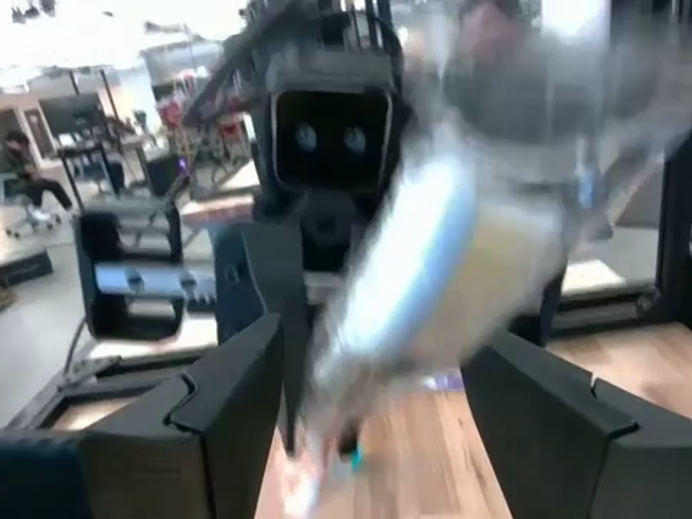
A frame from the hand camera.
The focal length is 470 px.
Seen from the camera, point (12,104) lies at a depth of 3.89 meters.
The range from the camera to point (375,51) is 0.19 meters.
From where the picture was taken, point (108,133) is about 4.23 meters away.
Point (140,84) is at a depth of 4.27 meters.
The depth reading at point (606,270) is 0.64 meters.
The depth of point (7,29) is 3.86 meters.
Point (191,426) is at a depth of 0.06 meters.
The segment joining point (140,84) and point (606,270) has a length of 4.58 meters.
